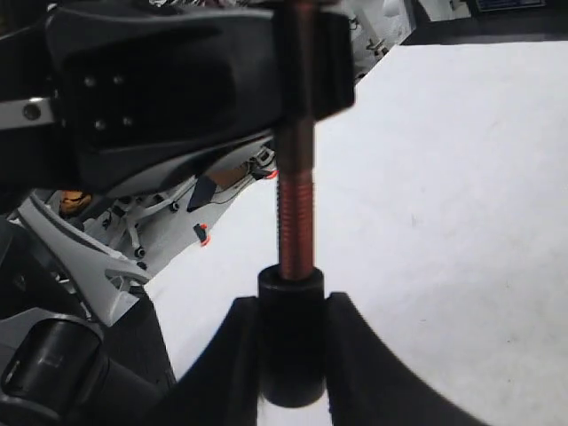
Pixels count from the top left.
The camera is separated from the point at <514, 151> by 44.3 cm.
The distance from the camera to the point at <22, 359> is 40.6 cm.
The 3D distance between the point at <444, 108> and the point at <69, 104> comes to 51.9 cm.
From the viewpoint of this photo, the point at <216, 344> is 9.0 cm away.
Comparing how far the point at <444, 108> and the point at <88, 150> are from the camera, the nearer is the point at <88, 150>.
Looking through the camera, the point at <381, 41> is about 247.1 cm away.
